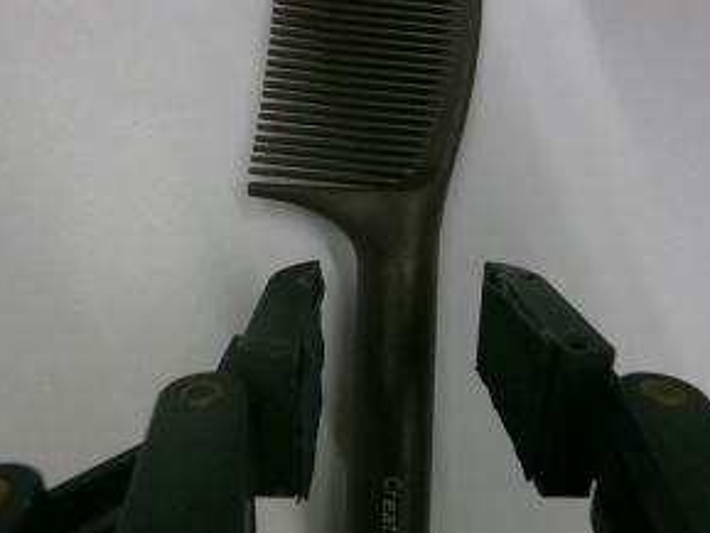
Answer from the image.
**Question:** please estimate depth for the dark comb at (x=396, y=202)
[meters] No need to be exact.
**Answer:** 0.13m.

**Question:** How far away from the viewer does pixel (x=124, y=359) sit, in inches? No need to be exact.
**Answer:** 5in.

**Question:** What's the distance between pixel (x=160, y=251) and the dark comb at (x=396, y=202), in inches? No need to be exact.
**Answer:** 2in.

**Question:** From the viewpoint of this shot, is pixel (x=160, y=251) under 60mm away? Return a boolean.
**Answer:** False

